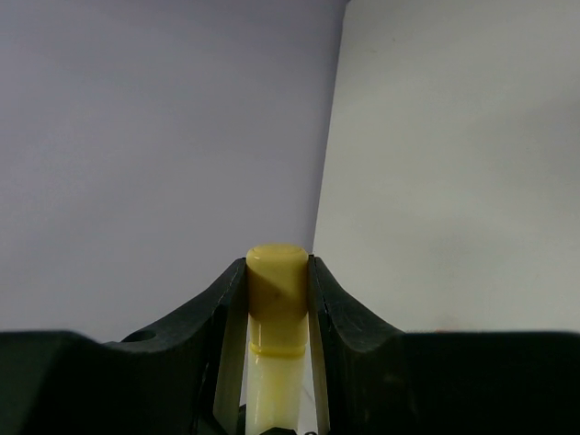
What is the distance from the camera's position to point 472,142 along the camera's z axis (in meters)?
0.336

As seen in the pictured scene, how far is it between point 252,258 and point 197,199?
0.511 metres

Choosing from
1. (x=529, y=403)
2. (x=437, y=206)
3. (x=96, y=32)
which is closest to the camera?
(x=529, y=403)

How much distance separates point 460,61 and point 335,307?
1.202 ft

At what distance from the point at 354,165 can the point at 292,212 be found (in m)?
0.167

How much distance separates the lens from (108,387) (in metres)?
0.041

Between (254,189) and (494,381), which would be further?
(254,189)

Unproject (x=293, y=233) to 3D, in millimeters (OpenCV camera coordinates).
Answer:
(7, 29, 678)

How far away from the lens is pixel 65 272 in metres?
0.566

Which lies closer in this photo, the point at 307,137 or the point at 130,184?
the point at 130,184

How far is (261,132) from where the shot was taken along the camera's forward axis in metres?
0.644

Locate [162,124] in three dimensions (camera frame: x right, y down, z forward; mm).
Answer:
(-208, -151, 593)

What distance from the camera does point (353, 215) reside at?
536 millimetres

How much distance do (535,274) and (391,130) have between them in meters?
0.266

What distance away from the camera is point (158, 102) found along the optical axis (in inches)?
23.17

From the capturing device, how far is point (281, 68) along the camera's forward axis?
0.645 meters

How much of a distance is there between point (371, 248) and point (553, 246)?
0.785 feet

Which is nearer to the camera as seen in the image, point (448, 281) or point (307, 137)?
point (448, 281)

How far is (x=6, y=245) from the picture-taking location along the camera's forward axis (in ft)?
1.760

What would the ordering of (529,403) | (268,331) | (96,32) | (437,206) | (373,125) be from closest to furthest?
(529,403)
(268,331)
(437,206)
(373,125)
(96,32)

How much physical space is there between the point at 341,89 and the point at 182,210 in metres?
0.347

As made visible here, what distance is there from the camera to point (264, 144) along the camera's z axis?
64.7 cm

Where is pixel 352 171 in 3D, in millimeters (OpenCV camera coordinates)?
(96, -70, 558)
